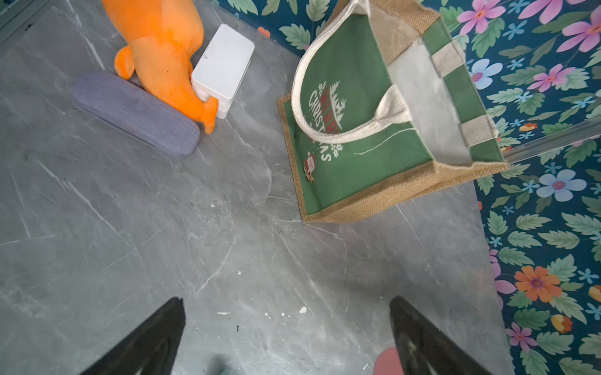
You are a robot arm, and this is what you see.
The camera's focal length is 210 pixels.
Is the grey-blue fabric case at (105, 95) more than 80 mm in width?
no
